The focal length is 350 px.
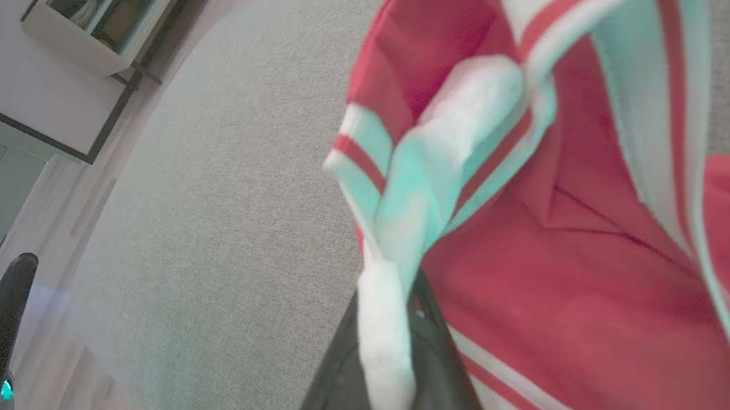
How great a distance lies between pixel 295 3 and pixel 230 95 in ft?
0.407

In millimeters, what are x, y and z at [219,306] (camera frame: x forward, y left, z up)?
(253, 105, -74)

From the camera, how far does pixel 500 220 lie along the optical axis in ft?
0.417

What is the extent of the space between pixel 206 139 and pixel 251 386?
0.855ft

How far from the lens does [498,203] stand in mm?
130

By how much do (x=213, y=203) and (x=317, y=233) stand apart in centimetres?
13.8

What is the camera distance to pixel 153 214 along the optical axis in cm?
38.5

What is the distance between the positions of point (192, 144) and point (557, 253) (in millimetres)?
382

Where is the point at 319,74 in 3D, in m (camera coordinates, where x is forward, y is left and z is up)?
(0.292, 0.035, 0.102)

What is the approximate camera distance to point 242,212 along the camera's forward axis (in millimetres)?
277

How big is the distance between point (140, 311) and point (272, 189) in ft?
0.634

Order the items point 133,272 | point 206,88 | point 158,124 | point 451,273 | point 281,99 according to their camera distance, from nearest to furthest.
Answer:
point 451,273, point 281,99, point 133,272, point 206,88, point 158,124

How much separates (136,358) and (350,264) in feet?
0.801

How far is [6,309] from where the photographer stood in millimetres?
176

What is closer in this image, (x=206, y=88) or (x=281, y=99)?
(x=281, y=99)

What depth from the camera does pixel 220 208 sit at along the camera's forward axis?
0.983ft

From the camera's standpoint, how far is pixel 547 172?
120 mm

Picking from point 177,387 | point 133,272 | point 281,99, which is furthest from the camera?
point 133,272

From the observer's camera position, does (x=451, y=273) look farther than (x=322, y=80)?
No

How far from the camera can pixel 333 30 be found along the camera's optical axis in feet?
1.031

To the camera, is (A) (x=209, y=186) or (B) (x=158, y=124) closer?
(A) (x=209, y=186)

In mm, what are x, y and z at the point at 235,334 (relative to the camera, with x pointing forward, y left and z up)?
(231, 86, -87)

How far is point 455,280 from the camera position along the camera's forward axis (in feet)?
0.416
